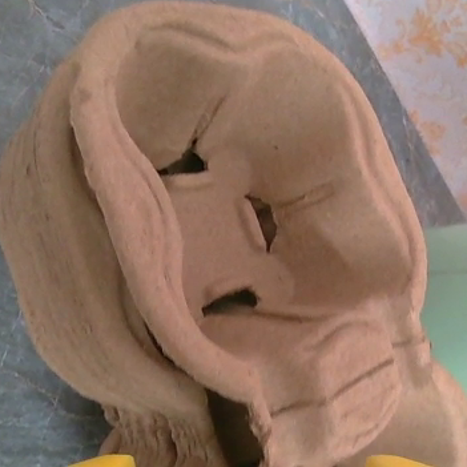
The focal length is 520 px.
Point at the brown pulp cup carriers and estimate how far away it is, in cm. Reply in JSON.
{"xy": [222, 260], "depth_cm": 17.3}
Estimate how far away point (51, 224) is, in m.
0.13
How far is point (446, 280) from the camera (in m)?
0.23
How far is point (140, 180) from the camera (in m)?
0.11
